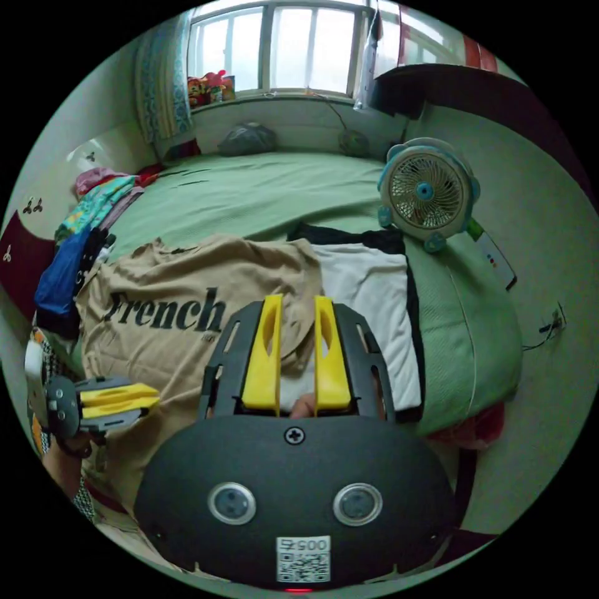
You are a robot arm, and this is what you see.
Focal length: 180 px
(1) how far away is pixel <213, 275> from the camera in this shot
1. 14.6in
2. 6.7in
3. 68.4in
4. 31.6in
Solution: 1
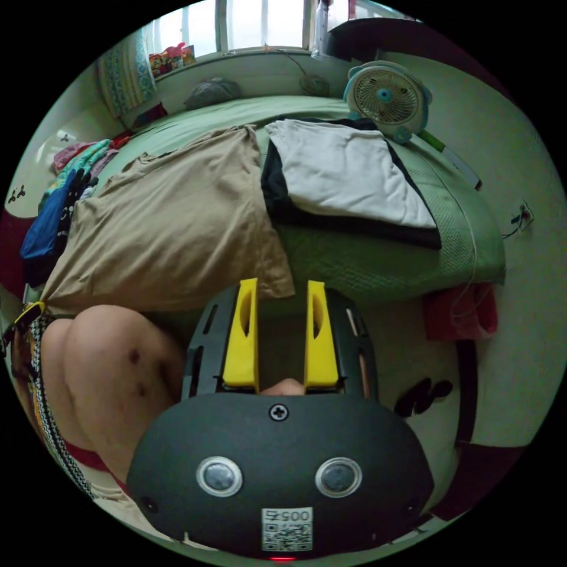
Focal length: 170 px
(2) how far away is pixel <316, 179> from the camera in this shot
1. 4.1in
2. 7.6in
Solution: 2
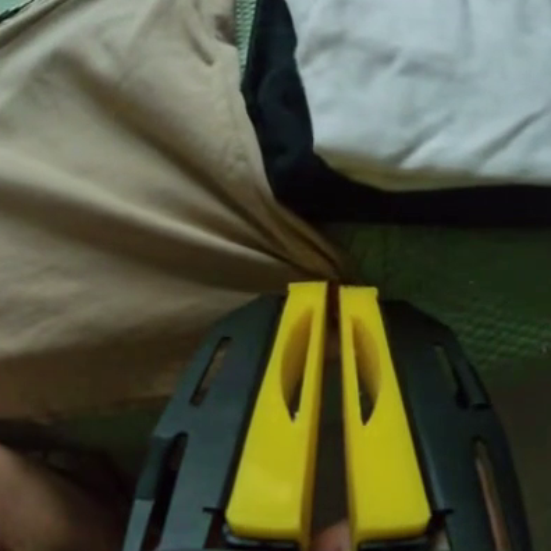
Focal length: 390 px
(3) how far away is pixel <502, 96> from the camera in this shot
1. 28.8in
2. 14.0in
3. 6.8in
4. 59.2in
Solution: 3
